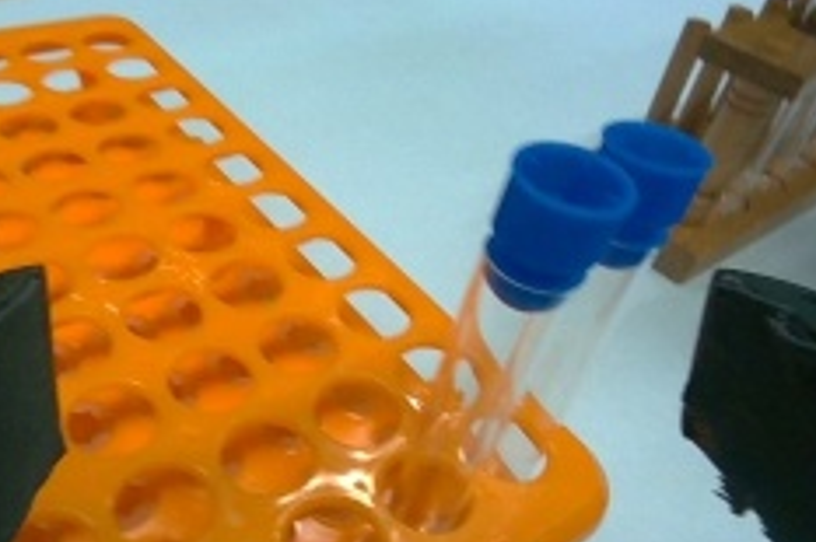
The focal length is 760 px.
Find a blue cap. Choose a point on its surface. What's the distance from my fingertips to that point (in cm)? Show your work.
Where the fingertips would meet: at (366, 331), depth: about 11.4 cm
Blue cap: at (565, 201), depth: about 10.0 cm
Forward = object depth - fingertip depth = 10.0 - 11.4 = -1.4 cm
Right of the fingertips: about 2.5 cm
Down from the fingertips: about -1.8 cm
Total distance = sqrt(forward^2 + right^2 + down^2) = sqrt((-1.4)^2 + 2.5^2 + (-1.8)^2) = 3.4 cm
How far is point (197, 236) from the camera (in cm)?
20.6
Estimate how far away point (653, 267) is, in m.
0.289
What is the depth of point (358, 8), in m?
0.442
